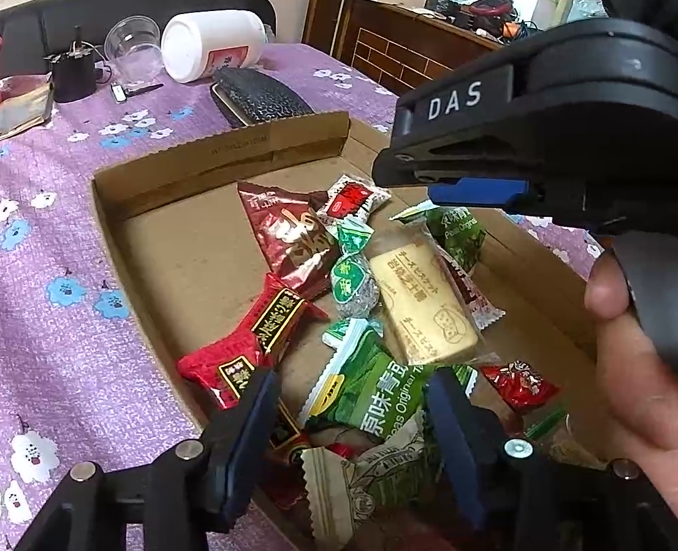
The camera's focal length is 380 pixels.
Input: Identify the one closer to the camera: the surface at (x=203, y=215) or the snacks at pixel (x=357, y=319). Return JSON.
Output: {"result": "snacks at pixel (x=357, y=319)"}
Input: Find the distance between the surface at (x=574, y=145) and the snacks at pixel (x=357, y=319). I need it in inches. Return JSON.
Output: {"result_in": 4.7}
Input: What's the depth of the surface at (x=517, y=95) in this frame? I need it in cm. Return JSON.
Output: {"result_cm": 6.4}
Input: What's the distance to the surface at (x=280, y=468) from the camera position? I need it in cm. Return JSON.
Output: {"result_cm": 12.0}
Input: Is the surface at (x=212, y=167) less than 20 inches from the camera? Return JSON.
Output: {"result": true}
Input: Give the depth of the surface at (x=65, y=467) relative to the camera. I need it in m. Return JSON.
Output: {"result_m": 0.105}
